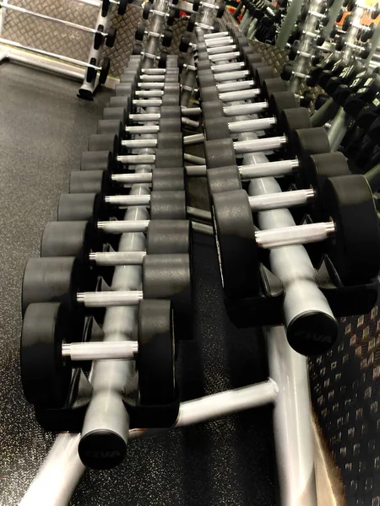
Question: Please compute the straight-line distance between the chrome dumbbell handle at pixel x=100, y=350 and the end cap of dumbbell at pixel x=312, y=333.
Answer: 39.7 cm.

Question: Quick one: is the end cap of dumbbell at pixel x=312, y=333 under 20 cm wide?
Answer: Yes.

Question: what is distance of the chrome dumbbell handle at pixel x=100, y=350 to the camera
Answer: 111.9 cm.

